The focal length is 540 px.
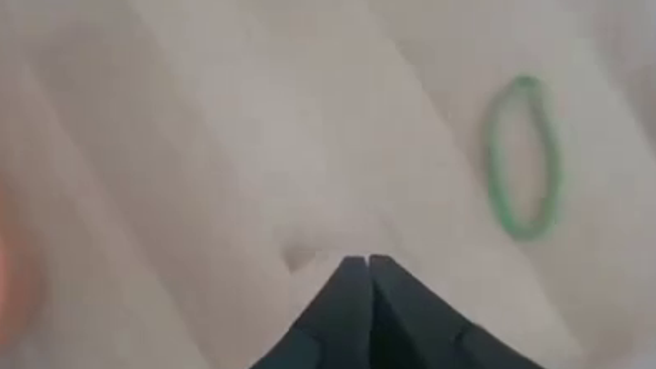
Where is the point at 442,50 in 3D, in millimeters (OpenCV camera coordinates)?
(52, -61, 253)

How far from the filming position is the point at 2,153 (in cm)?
20.1

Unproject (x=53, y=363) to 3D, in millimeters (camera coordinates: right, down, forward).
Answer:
(-100, 65, 192)

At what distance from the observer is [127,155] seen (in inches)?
8.33

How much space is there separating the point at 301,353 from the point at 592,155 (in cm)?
23.5

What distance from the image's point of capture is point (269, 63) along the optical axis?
23.2cm

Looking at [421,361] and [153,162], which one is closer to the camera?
[421,361]

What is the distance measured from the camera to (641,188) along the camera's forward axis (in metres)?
0.264

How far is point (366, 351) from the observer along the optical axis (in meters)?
0.070

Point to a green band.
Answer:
(520, 155)

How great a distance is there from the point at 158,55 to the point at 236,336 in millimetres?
118

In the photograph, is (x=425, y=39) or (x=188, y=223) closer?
(x=188, y=223)

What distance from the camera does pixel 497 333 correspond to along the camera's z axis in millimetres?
234

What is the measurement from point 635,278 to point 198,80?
217 mm

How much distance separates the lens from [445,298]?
0.759 ft

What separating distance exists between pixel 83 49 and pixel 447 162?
15.9cm

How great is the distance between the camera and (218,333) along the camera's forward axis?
0.680 feet

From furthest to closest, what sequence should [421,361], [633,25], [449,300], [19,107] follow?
[633,25]
[449,300]
[19,107]
[421,361]
